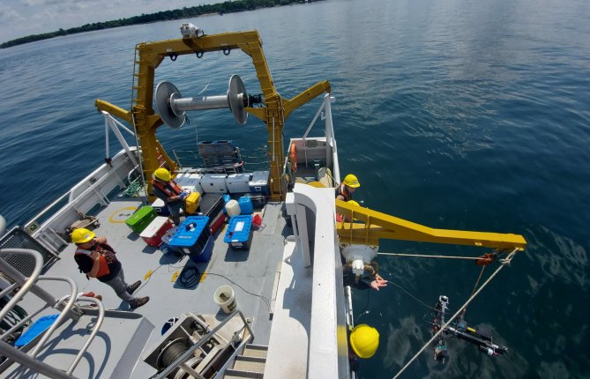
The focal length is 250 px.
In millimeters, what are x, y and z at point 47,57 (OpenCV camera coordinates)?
(-65008, -34586, 64750)

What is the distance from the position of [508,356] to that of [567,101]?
750 inches

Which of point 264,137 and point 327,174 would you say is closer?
point 327,174

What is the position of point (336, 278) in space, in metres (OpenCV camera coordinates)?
(0.46, 0.97, 2.71)

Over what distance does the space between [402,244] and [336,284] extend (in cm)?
693

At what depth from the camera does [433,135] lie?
1467 centimetres

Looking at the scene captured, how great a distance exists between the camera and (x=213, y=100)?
869 cm

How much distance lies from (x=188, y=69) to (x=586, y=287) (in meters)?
41.4

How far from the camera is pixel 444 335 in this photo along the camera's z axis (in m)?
6.04

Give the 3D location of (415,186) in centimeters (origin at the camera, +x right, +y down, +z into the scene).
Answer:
(546, -14, 1115)

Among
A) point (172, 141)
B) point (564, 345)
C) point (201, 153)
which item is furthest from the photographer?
point (172, 141)

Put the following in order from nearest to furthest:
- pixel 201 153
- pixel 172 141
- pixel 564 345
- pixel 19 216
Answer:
pixel 564 345 < pixel 201 153 < pixel 19 216 < pixel 172 141

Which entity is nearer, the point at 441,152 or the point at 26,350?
the point at 26,350

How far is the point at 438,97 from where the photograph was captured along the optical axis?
61.2ft

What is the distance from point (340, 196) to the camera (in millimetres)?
6938

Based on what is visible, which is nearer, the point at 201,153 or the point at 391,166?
the point at 201,153

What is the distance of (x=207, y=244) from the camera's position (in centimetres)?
742

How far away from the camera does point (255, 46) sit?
844 cm

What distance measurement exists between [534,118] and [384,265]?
49.8ft

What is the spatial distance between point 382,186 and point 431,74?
1747 centimetres

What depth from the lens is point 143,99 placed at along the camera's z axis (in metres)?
9.44

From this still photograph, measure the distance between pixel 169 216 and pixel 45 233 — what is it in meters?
3.64

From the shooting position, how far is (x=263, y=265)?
23.7 feet
